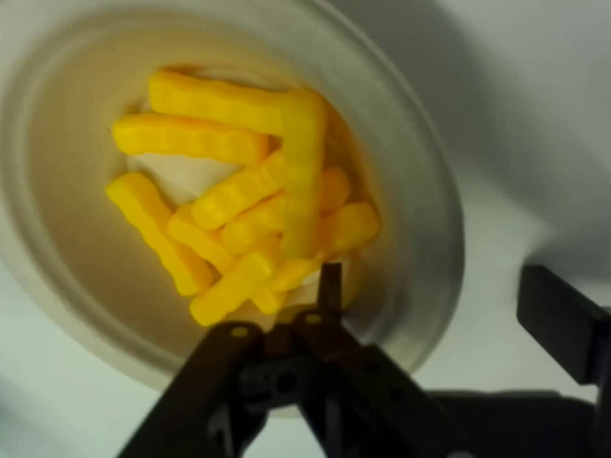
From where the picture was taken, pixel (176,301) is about 192 mm away.
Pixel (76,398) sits 288 mm from the camera.
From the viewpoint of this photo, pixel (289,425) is 243 mm away.
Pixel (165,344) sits 185 mm from the camera.
